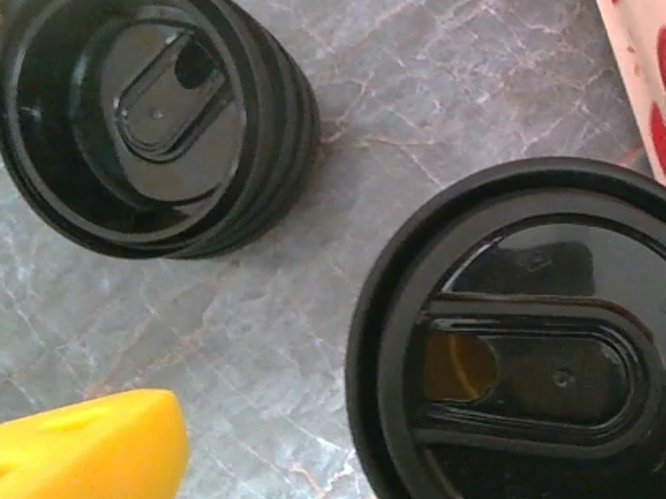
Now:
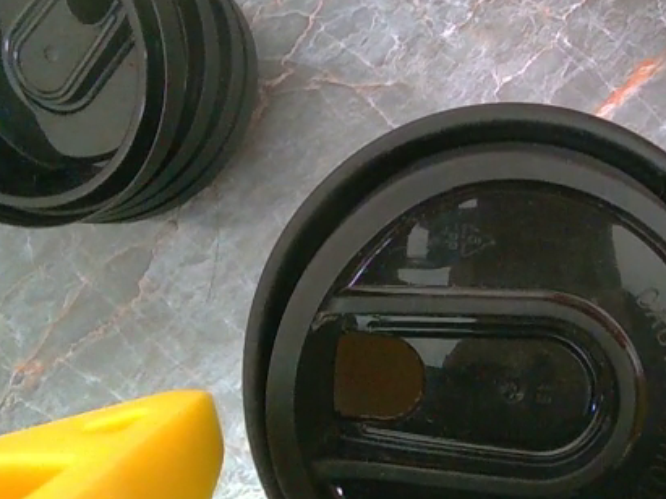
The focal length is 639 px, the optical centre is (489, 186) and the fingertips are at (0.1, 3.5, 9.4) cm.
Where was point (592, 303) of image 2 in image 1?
[626, 308]
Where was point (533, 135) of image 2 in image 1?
[578, 182]
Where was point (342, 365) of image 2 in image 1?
[431, 358]
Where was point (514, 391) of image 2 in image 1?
[567, 377]
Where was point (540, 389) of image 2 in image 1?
[586, 376]
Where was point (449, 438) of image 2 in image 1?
[514, 416]
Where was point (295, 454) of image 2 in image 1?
[401, 421]
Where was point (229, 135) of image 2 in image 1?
[295, 184]
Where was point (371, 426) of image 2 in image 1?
[453, 407]
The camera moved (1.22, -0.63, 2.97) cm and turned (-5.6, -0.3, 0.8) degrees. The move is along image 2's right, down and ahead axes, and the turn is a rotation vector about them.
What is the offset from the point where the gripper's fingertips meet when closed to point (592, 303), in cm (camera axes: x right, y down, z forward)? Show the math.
In image 1: (626, 308)
Lens distortion: small
Without the rotation = (626, 308) rotated by (5.6, 0.3, -0.8) degrees = (629, 242)
Shift in y = 242 − 303 = -61 px
Pixels from centre = 242 − 186 = 56 px
Depth = (focal length × move down − pixels from centre × move ahead) / shift = (639 × (-0.63) − 56 × 2.97) / (-61) = (-402.57 − 166.32) / (-61) = -568.89 / (-61) = 9.3 cm
Right of the camera = (x − centre x) × depth / focal length = (592 − 489) × 9.3 / 639 = 1.5 cm
Down from the camera = (y − centre y) × depth / focal length = (303 − 186) × 9.3 / 639 = 1.7 cm
From the fingertips = (right, down, depth) − fingertips = (1.5, 1.7, 9.3) − (0.1, 3.5, 9.4) = (1.4, -1.8, -0.1) cm
Would closing now pinch that exact spot? maybe
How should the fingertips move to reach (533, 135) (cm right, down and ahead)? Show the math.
In image 1: (578, 182)
Lens distortion: small
Without the rotation = (578, 182) rotated by (5.6, 0.3, -0.8) degrees = (581, 118)
Shift in x = 581 − 533 = 48 px
Pixels from centre = 581 − 489 = 92 px
Depth = (focal length × move right − pixels from centre × move ahead) / shift = (639 × 1.22 − 92 × 2.97) / 48 = (779.58 − 273.24) / 48 = 506.34 / 48 = 10.5 cm
Right of the camera = (x − centre x) × depth / focal length = (533 − 489) × 10.5 / 639 = 0.7 cm
Down from the camera = (y − centre y) × depth / focal length = (135 − 186) × 10.5 / 639 = -0.8 cm
From the fingertips = (right, down, depth) − fingertips = (0.7, -0.8, 10.5) − (0.1, 3.5, 9.4) = (0.6, -4.3, 1.1) cm
Would closing now pinch that exact spot? no
